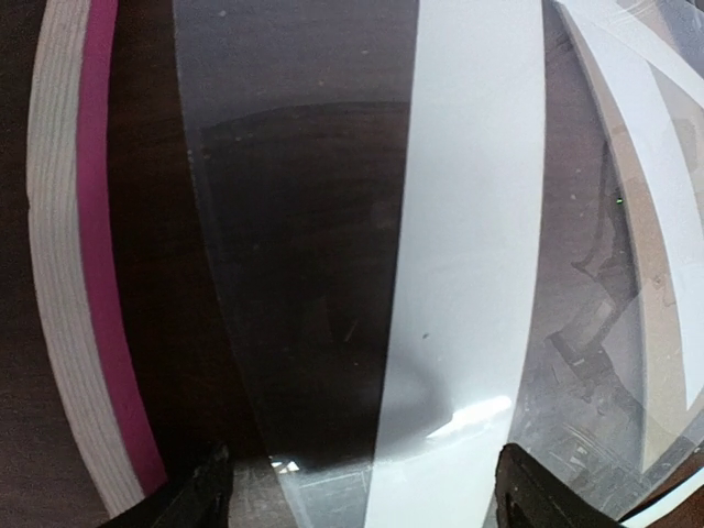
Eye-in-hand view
Prompt: Is distance camera to the point at (592, 396) smaller than 8.1 in?
Response: yes

Prompt: Is distance camera to the point at (292, 453) smaller than 2 in?
Response: no

Prompt: Is distance camera to the point at (336, 370) smaller than 6 in?
Response: yes

Prompt: Is distance camera to the point at (156, 492) smaller than 1 in?
Response: no

Prompt: Is distance camera to the point at (398, 382) smaller than 2.7 in?
Response: no

Prompt: Is distance camera to the point at (471, 198) smaller than 6 in?
Response: yes

Prompt: How far off is the point at (336, 370) from the point at (398, 382)? In inches, please. Tell me briefly.
Response: About 0.8 in, straight-line.

Prompt: Report the depth value at the point at (612, 81). In inches, please. Tell me briefly.
Response: 4.6 in from the camera.

